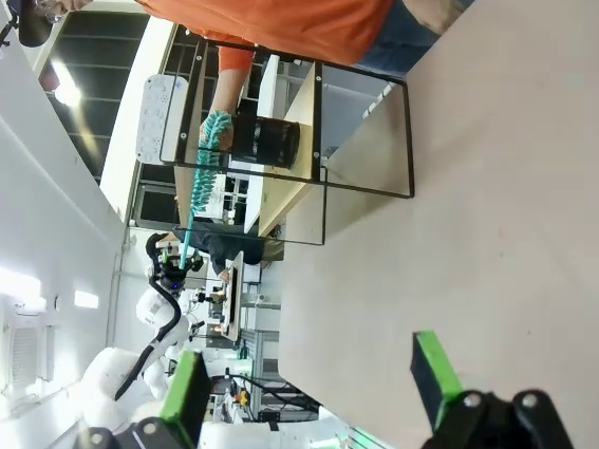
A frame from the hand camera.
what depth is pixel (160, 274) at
43.5 in

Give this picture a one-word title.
Dusting

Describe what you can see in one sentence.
Turned on its side, the view shows a person holding a fluffy duster by a black-framed shelf on a pale tabletop, with white robot arms and other equipment in the room behind.

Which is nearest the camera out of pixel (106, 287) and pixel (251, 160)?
Pixel (251, 160)

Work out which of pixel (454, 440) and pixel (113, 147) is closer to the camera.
Pixel (454, 440)

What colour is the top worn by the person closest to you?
Orange

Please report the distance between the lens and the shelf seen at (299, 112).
23.5 in

